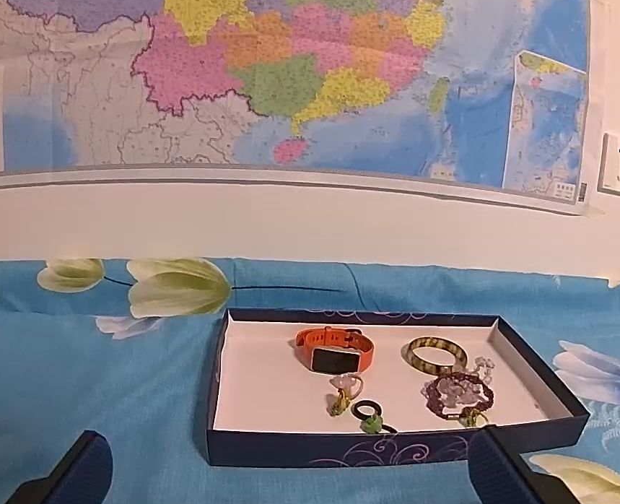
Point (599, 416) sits 13.1 in from the camera.
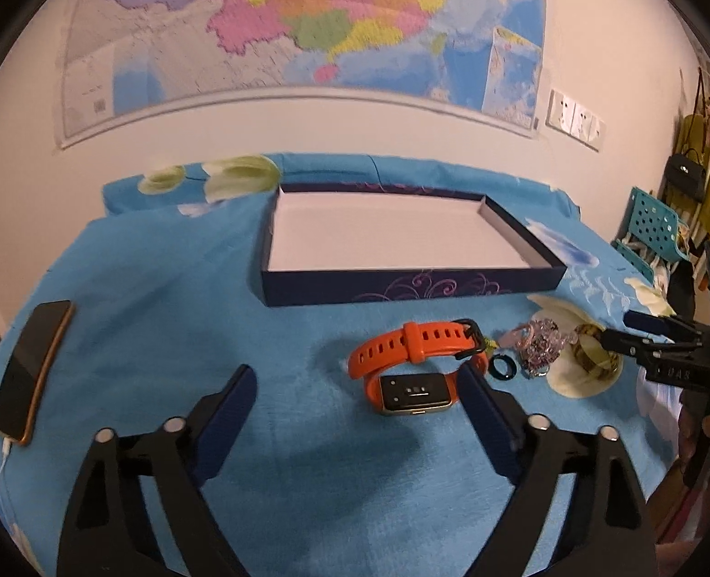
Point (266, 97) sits 12.9 in from the camera.
